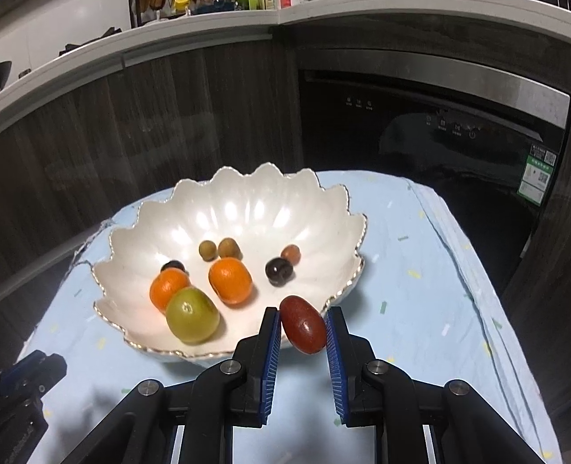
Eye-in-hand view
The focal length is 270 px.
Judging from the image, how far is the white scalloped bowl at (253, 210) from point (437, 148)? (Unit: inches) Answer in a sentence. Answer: Between the white scalloped bowl at (253, 210) and point (437, 148), the distance is 12.8 in.
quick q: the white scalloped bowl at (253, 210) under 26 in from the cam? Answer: yes
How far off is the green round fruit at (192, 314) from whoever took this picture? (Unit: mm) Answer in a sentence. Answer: The green round fruit at (192, 314) has a depth from the camera of 210 mm.
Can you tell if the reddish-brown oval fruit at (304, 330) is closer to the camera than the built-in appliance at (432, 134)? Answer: yes
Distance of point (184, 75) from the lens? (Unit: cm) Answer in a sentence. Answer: The distance between the lens and point (184, 75) is 49.9 cm.
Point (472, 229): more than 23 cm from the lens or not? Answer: yes
